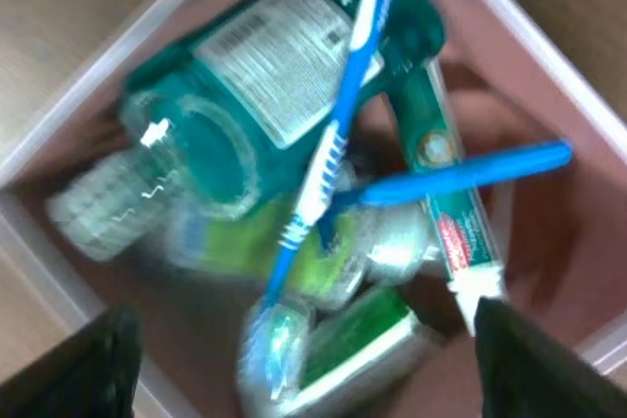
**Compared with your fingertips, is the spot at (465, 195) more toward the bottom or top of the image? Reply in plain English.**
The spot at (465, 195) is closer to the top edge than the fingertips.

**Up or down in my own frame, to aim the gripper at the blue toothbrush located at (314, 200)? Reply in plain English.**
Move the gripper down.

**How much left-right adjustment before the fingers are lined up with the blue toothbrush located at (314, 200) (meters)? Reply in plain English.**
Estimate: 0.007 meters to the right.

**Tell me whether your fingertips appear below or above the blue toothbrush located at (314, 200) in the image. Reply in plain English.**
The fingertips appear below the blue toothbrush located at (314, 200) in the image.

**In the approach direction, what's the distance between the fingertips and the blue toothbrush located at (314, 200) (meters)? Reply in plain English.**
Roughly 0.090 meters.

